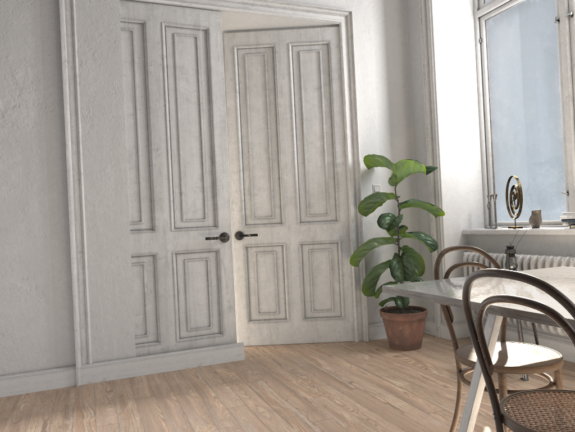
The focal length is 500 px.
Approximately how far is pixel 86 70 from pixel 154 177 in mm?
901

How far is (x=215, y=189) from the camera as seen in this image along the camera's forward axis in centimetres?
399

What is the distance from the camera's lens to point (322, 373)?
354 centimetres

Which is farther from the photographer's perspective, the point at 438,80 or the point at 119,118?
the point at 438,80

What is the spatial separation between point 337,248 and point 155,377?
6.05 ft

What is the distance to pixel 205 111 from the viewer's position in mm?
3994

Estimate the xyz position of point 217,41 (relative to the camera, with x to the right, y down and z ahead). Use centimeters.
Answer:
(-56, -144, 402)

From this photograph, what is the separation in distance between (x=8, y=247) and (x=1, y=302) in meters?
0.38

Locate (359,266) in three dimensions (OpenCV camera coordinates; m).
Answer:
(0.64, 0.41, 4.42)

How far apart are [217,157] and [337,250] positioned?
134 cm

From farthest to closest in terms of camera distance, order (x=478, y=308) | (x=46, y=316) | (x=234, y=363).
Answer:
(x=234, y=363) → (x=46, y=316) → (x=478, y=308)

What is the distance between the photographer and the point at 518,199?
12.8 ft

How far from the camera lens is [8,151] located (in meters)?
3.43

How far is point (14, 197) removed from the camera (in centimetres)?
344

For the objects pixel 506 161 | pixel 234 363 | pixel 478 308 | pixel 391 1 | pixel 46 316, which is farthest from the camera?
pixel 391 1

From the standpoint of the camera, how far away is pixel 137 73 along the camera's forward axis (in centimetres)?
380

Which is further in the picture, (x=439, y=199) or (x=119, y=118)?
(x=439, y=199)

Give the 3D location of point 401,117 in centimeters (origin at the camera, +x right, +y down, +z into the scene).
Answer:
(106, -96, 464)

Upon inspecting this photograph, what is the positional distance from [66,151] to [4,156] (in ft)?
1.30

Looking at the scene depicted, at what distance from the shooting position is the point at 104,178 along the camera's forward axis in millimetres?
3659

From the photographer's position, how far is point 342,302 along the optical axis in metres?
4.41

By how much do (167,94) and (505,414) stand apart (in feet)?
10.7

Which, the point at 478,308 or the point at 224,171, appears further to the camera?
the point at 224,171
